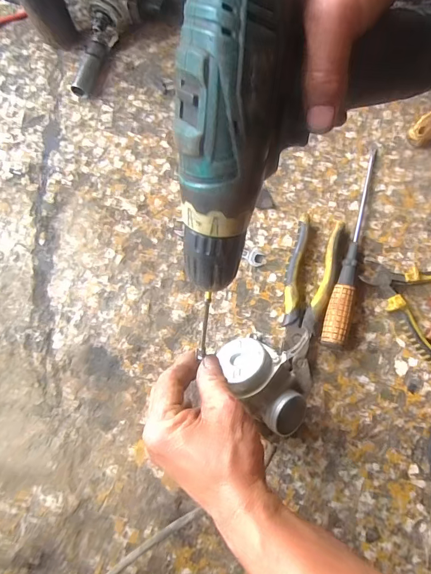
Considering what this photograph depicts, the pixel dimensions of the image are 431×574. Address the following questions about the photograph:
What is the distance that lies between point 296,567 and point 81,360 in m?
0.32

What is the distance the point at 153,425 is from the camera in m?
0.28

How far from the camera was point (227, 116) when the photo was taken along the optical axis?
0.648 feet

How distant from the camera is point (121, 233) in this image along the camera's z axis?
495mm

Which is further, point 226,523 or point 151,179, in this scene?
point 151,179

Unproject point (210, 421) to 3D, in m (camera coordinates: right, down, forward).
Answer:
(-0.003, 0.093, 0.279)

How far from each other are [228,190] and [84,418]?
1.133ft

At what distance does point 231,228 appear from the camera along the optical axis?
241 mm

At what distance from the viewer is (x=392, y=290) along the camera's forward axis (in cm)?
45.1

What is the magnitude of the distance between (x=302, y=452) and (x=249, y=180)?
1.091 feet

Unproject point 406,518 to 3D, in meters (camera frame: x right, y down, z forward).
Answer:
(0.201, 0.244, 0.420)

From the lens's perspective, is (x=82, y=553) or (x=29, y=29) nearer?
(x=82, y=553)

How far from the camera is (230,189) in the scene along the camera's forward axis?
0.22 meters

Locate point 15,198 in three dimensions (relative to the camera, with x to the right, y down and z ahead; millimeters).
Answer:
(-248, -110, 508)

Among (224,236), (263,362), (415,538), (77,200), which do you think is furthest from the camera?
(77,200)

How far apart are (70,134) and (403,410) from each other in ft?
1.72

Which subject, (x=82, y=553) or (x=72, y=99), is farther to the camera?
(x=72, y=99)

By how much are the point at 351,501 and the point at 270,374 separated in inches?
7.59

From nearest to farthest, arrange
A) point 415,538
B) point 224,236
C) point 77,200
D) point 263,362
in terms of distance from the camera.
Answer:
point 224,236 → point 263,362 → point 415,538 → point 77,200

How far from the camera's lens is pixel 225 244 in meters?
0.25

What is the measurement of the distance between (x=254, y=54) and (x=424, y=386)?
40.2 cm

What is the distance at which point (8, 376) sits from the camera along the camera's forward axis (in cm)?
47.0

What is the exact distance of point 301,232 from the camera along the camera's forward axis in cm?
46.4
